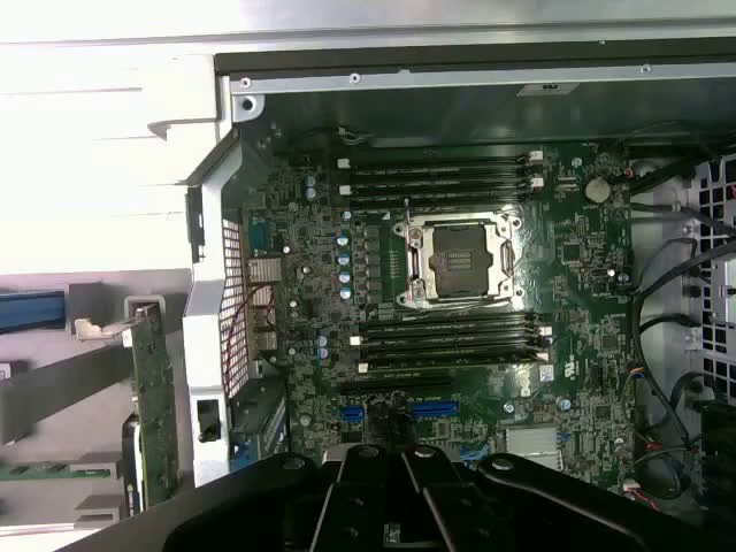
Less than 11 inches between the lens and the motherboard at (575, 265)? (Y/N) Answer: N
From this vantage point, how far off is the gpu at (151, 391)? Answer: 12.1 inches
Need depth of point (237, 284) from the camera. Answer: 11.9 inches
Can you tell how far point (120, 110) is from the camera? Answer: 14.4 inches
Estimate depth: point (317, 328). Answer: 14.0 inches
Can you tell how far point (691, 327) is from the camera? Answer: 14.9 inches
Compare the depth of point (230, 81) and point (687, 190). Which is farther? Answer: point (687, 190)
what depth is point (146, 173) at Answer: 14.5 inches
